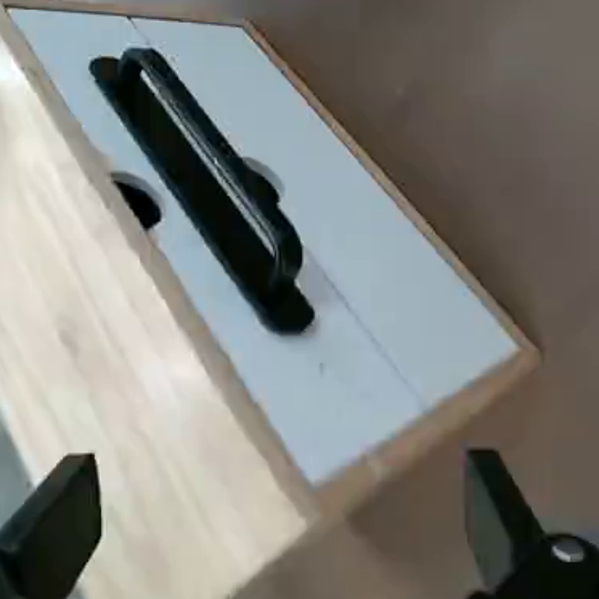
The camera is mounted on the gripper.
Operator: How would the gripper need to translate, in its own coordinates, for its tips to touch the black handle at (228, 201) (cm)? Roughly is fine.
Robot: left: 4, then up: 5, then forward: 16
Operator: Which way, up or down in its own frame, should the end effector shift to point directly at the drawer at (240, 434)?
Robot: down
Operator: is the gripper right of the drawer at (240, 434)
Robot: Yes
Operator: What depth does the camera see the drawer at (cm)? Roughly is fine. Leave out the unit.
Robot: 25
